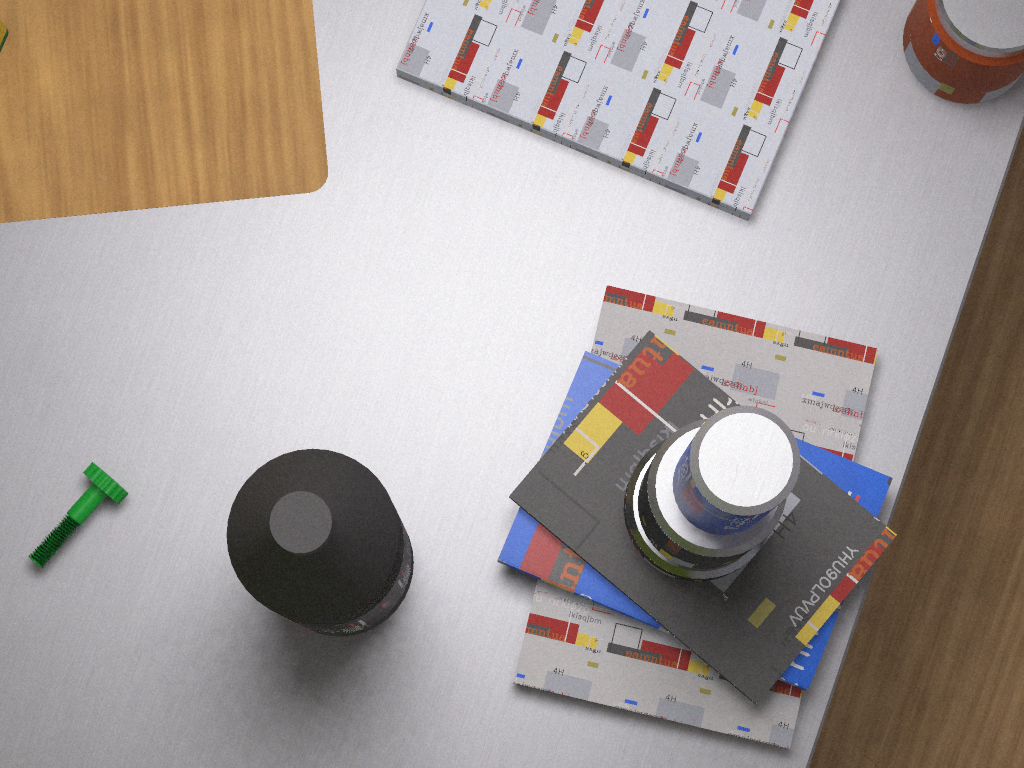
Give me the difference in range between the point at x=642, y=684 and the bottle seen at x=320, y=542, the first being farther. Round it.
0.3 m
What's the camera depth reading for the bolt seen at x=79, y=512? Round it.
1.5 m
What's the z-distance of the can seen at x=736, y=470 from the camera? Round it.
1.2 m
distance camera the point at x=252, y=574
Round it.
1.3 m
